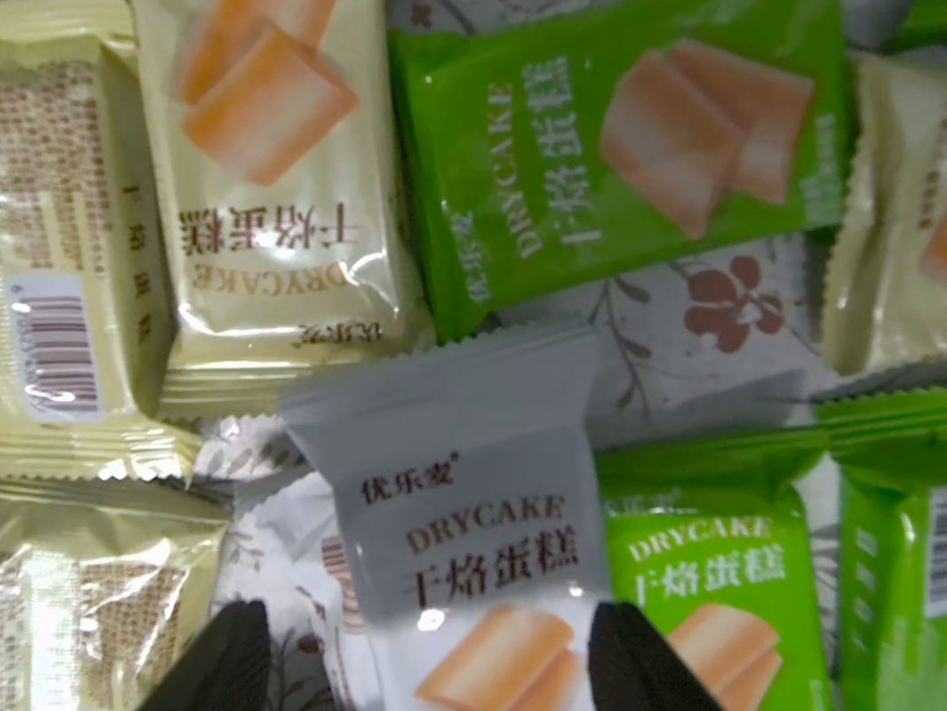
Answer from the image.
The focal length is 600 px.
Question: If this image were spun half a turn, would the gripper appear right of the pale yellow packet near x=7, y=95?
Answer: No

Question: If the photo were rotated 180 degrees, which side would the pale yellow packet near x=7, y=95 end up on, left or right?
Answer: Right

